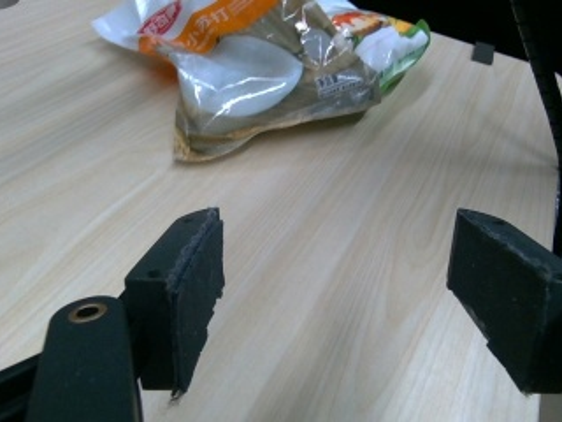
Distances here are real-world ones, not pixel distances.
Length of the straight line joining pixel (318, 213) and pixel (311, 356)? About 8cm.
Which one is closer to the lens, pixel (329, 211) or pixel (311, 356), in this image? Pixel (311, 356).
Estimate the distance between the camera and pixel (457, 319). About 18cm.
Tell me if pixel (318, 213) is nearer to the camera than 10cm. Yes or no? No.
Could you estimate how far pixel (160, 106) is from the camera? About 28cm.
